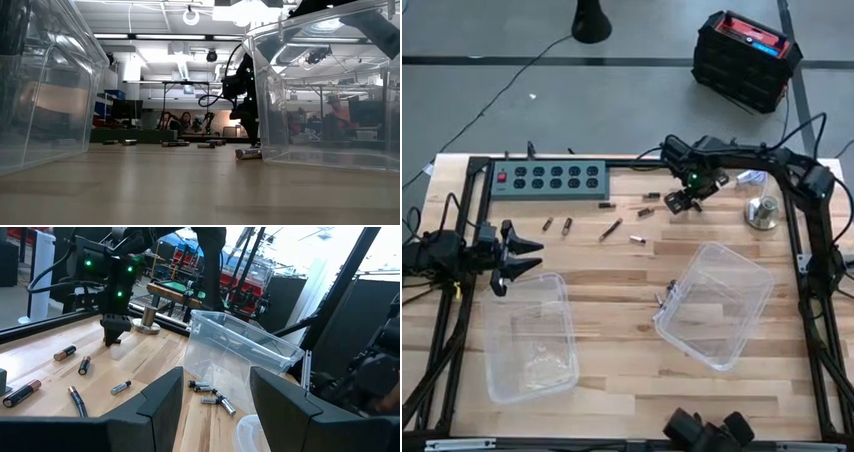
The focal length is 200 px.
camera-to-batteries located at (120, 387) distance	36.6 cm
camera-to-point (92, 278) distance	40.4 cm
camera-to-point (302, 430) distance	6.3 cm
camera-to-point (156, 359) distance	52.4 cm
